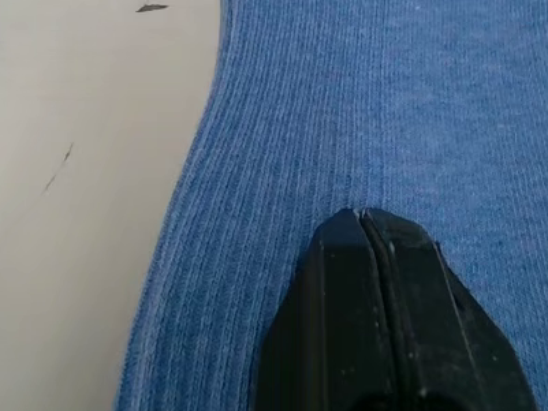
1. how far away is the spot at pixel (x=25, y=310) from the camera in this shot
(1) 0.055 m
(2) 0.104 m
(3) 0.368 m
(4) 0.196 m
2
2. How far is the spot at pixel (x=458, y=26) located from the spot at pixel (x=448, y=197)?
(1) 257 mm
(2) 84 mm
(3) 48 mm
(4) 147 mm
3
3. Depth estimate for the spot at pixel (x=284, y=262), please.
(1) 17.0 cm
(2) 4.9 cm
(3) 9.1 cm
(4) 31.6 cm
3
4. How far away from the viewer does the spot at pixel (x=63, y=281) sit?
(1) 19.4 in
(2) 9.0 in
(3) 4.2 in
3
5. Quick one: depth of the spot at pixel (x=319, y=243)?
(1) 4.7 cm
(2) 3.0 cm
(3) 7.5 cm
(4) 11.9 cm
3
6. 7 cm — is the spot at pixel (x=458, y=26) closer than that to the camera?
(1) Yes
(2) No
2
